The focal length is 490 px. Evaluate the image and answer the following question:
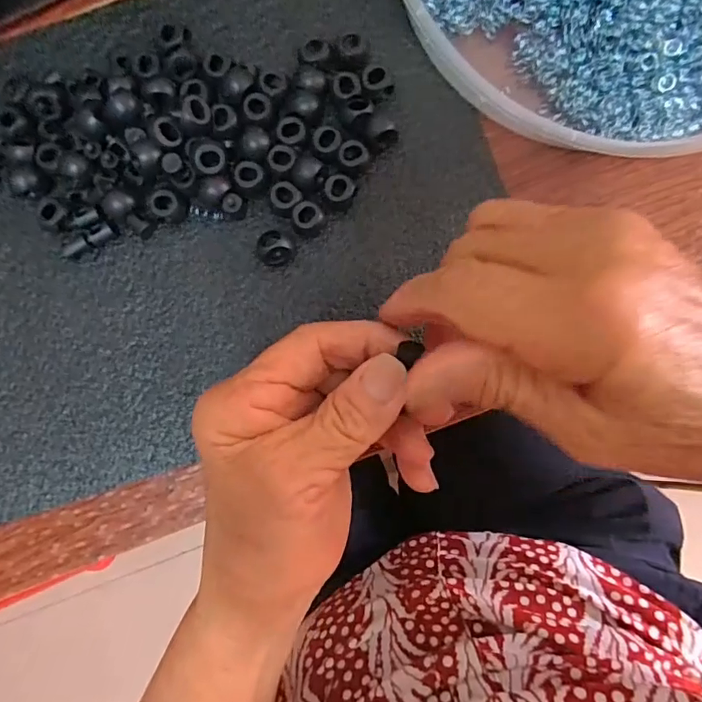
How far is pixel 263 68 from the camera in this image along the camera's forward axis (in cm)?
25.0

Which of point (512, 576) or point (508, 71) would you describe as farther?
point (512, 576)

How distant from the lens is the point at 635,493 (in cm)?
34.8

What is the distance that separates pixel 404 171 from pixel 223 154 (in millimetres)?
90

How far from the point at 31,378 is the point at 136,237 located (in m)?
0.093

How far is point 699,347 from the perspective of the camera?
120 mm

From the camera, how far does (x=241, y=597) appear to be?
0.559 feet

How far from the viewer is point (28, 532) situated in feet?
0.855

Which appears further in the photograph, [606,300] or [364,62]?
[364,62]

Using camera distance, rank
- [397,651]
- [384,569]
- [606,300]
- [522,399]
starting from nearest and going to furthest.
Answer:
[606,300]
[522,399]
[397,651]
[384,569]

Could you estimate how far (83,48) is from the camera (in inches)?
10.23

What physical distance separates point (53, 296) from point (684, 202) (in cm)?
33.0

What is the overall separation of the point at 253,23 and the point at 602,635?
1.218ft

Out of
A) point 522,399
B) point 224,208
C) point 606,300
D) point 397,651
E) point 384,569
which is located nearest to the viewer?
point 606,300

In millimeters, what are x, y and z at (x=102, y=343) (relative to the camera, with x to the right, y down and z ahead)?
(-129, -4, 255)

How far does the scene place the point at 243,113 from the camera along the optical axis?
9.69 inches

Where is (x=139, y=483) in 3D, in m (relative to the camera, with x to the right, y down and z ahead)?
(-0.110, 0.069, 0.257)

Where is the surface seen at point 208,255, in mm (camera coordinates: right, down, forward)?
(-74, -49, 255)

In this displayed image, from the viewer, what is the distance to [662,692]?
212 millimetres

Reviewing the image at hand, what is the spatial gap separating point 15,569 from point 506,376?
0.276 m

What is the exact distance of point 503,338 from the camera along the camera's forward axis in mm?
136

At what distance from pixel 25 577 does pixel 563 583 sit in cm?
29.7

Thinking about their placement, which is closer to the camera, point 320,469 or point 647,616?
point 320,469
